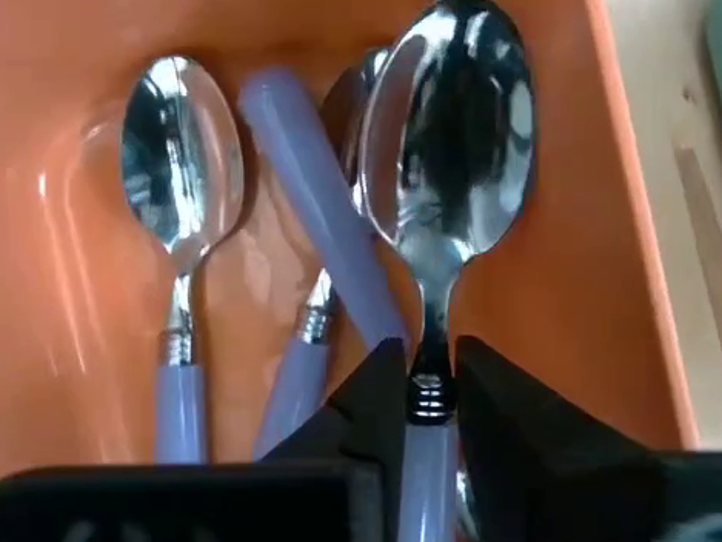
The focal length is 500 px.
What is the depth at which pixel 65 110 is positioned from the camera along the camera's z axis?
0.14 meters

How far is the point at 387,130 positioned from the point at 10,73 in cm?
9.1

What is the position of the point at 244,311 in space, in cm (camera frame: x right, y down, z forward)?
(-3.4, 1.2, 15.0)

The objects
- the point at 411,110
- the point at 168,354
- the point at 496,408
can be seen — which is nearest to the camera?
the point at 496,408

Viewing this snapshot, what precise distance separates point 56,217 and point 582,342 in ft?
0.47

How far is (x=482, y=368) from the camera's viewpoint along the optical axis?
8.5 cm

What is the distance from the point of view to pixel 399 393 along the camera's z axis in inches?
3.03

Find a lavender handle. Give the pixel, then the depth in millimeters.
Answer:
[428,485], 107 millimeters

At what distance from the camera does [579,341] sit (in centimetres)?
9.6

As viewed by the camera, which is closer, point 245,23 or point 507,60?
point 507,60

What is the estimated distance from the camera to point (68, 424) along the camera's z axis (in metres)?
0.14

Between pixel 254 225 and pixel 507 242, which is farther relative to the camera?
pixel 254 225

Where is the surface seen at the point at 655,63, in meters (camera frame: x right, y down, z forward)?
(0.094, -0.066, 0.155)

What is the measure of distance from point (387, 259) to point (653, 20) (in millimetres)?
115

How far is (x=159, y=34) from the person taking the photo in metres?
0.12

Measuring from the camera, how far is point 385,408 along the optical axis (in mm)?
71

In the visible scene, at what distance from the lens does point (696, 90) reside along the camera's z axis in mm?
155
